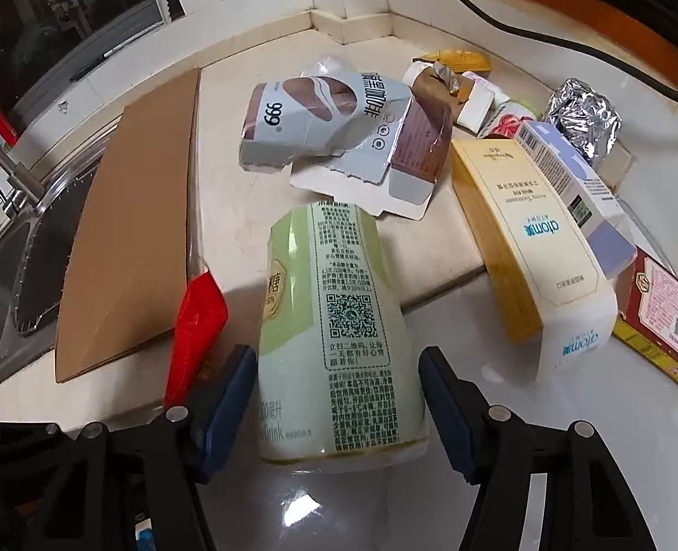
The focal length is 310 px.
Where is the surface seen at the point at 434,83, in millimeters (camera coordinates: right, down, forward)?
(87, -173, 228)

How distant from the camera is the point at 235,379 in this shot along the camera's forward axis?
91mm

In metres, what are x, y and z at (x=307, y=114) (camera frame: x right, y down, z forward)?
(-0.016, -0.084, 0.144)

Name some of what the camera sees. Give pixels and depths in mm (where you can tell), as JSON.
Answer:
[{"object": "yellow box", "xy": [530, 258]}, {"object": "torn grey carton", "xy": [348, 131], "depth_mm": 155}, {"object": "pale green drink bottle", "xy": [341, 328], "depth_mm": 101}, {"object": "red box", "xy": [666, 328]}, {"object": "cardboard sheet", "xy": [131, 237]}]

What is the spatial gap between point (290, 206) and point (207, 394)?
150mm

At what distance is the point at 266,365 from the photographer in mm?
102

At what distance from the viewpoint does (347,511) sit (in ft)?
0.398

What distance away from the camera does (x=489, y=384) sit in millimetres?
146

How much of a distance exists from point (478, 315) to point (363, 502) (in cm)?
12.1

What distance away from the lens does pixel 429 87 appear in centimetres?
22.5

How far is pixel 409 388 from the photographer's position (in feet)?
0.308

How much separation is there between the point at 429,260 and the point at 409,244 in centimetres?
1.6

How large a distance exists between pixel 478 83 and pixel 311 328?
0.288 meters

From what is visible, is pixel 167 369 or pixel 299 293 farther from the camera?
pixel 167 369

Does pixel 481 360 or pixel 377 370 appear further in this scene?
pixel 481 360

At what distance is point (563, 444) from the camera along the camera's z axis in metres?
0.057

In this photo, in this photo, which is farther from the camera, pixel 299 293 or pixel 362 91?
pixel 362 91

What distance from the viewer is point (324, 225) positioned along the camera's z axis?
0.421 feet
